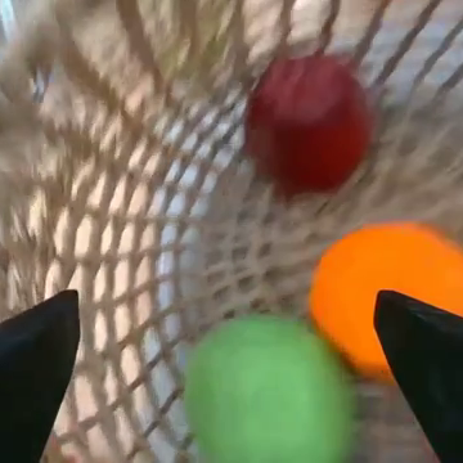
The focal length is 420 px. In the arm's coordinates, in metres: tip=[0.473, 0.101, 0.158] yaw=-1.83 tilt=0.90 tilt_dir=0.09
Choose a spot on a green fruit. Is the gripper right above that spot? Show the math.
Green fruit: pixel (268, 394)
Going straight down, the gripper lands at: (298, 358)
Gap right in the image ≈ -0.013 m
Gap up in the image ≈ -0.015 m
Image right, in the arm's axes = (cos(yaw), sin(yaw)) = (cos(-1.83), sin(-1.83)) = (-0.256, -0.967)
Image up, in the arm's axes = (-sin(yaw), cos(yaw)) = (0.967, -0.256)
Move = gap right * image right + gap up * image up = -0.013 * (-0.256, -0.967) + (-0.015) * (0.967, -0.256) = (-0.011, 0.016) m
New position = tip + move = (0.473, 0.101) + (-0.011, 0.016) = (0.462, 0.117) m
Length of the move = sqrt((-0.011)^2 + 0.016^2) = 0.019 m
Lined up (within 0.02 m)? 0.019 < 0.02, so yes
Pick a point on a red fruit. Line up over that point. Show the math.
Red fruit: pixel (308, 122)
Going straight down, the gripper lands at: (298, 358)
Gap right in the image ≈ 0.020 m
Gap up in the image ≈ 0.114 m
Image right, in the arm's axes = (cos(yaw), sin(yaw)) = (cos(-1.83), sin(-1.83)) = (-0.256, -0.967)
Image up, in the arm's axes = (-sin(yaw), cos(yaw)) = (0.967, -0.256)
Move = gap right * image right + gap up * image up = 0.020 * (-0.256, -0.967) + 0.114 * (0.967, -0.256) = (0.105, -0.049) m
New position = tip + move = (0.473, 0.101) + (0.105, -0.049) = (0.578, 0.052) m
Length of the move = sqrt(0.105^2 + (-0.049)^2) = 0.116 m
Lined up to begin with (within 0.02 m)? 0.116 >= 0.02, so no
